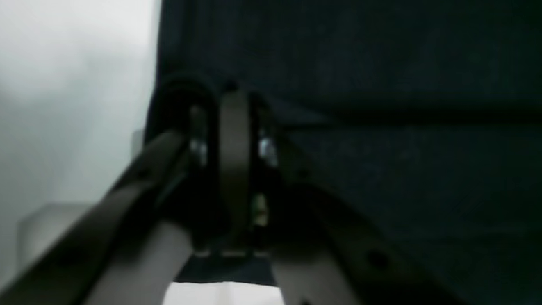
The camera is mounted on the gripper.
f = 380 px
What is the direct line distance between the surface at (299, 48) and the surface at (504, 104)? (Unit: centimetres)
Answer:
8.4 centimetres
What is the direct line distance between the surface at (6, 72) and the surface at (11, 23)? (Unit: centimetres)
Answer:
2.2 centimetres
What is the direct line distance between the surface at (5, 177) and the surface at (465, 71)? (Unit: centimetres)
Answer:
19.6 centimetres
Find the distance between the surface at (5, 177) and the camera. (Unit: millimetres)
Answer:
151 millimetres
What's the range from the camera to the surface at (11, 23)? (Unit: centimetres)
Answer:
15.1 centimetres
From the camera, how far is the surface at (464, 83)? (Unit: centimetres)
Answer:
15.7 centimetres
